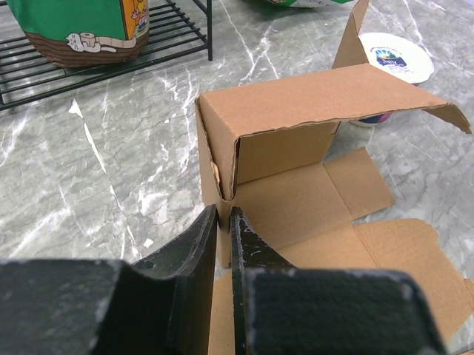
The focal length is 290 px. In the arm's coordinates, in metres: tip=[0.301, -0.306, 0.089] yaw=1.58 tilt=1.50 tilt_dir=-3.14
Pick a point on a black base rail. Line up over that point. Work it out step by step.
Black base rail: pixel (30, 79)
Going straight down, the gripper lands at: (224, 213)
Error right in the picture ≈ -0.203 m
Error up in the picture ≈ 0.179 m
Picture right, in the arm's axes = (cos(yaw), sin(yaw)) = (cos(1.58), sin(1.58)) = (-0.009, 1.000)
Picture up, in the arm's axes = (-sin(yaw), cos(yaw)) = (-1.000, -0.009)
Move = error right × picture right + error up × picture up = -0.203 × (-0.009, 1.000) + 0.179 × (-1.000, -0.009) = (-0.177, -0.205) m
Goal = tip + move = (0.301, -0.306) + (-0.177, -0.205) = (0.124, -0.511) m
Distance to move = √((-0.177)² + (-0.205)²) = 0.271 m
Lined up before moving (within 0.02 m)? 0.271 ≥ 0.02, so no
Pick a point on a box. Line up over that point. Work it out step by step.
Box: pixel (274, 179)
Going straight down, the gripper lands at: (224, 213)
Error right in the picture ≈ 0.043 m
Error up in the picture ≈ 0.070 m
Picture right, in the arm's axes = (cos(yaw), sin(yaw)) = (cos(1.58), sin(1.58)) = (-0.009, 1.000)
Picture up, in the arm's axes = (-sin(yaw), cos(yaw)) = (-1.000, -0.009)
Move = error right × picture right + error up × picture up = 0.043 × (-0.009, 1.000) + 0.070 × (-1.000, -0.009) = (-0.070, 0.042) m
Goal = tip + move = (0.301, -0.306) + (-0.070, 0.042) = (0.231, -0.264) m
Distance to move = √((-0.070)² + 0.042²) = 0.082 m
Lined up before moving (within 0.02 m)? 0.082 ≥ 0.02, so no
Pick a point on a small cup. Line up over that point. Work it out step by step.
Small cup: pixel (390, 53)
Going straight down, the gripper lands at: (224, 213)
Error right in the picture ≈ 0.143 m
Error up in the picture ≈ 0.172 m
Picture right, in the arm's axes = (cos(yaw), sin(yaw)) = (cos(1.58), sin(1.58)) = (-0.009, 1.000)
Picture up, in the arm's axes = (-sin(yaw), cos(yaw)) = (-1.000, -0.009)
Move = error right × picture right + error up × picture up = 0.143 × (-0.009, 1.000) + 0.172 × (-1.000, -0.009) = (-0.173, 0.141) m
Goal = tip + move = (0.301, -0.306) + (-0.173, 0.141) = (0.128, -0.165) m
Distance to move = √((-0.173)² + 0.141²) = 0.223 m
Lined up before moving (within 0.02 m)? 0.223 ≥ 0.02, so no
